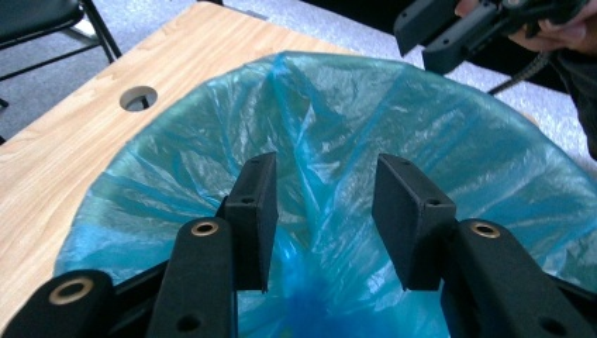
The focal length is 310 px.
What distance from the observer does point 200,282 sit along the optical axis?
5.5 centimetres

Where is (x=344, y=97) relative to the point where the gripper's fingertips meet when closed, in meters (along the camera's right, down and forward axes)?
(0.016, -0.046, 0.059)

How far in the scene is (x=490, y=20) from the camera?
155 millimetres

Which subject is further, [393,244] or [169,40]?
[169,40]

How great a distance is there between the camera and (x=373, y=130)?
0.553 ft

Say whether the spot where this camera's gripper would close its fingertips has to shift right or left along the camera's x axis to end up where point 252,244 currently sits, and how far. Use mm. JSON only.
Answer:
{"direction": "left", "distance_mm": 22}

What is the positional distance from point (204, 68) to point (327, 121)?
352mm

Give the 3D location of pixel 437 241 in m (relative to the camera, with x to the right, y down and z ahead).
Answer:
(0.033, 0.017, 0.071)

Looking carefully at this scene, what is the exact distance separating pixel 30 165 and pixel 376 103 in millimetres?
402

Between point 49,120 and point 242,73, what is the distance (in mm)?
370

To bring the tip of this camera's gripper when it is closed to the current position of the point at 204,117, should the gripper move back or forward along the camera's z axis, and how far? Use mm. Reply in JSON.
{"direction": "forward", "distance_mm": 38}

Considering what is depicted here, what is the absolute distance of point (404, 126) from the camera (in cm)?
16.9

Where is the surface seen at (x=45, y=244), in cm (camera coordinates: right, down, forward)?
(-25.3, 7.6, 30.5)

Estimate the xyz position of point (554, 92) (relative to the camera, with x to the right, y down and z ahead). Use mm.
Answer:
(1130, -336, 1329)

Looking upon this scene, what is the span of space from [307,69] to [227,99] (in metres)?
0.048

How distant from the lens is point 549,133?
47.61 inches

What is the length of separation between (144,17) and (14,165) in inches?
57.25

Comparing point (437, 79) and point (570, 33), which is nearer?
point (437, 79)

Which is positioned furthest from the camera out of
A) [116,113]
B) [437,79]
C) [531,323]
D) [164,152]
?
[116,113]

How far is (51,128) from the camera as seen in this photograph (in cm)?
38.4

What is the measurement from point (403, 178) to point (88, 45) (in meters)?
1.698

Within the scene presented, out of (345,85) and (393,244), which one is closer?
(393,244)

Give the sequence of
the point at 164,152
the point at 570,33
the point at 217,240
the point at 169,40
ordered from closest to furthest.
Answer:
1. the point at 217,240
2. the point at 164,152
3. the point at 570,33
4. the point at 169,40

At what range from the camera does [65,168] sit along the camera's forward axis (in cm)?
35.4

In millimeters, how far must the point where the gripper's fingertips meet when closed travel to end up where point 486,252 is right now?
61

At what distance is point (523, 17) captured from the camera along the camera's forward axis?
159 millimetres

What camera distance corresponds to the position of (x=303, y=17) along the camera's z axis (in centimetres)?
146.4
